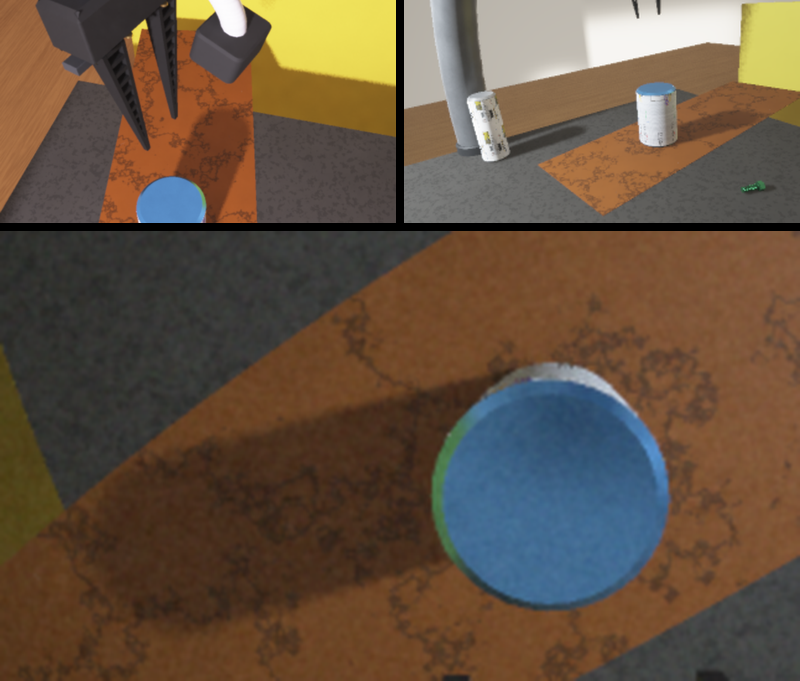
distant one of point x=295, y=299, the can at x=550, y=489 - Point x=295, y=299.
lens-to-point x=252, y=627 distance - 38.6 centimeters.
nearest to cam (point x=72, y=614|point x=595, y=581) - Point x=595, y=581.
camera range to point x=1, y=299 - 38.5 centimeters.
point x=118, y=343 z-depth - 37.6 centimeters.
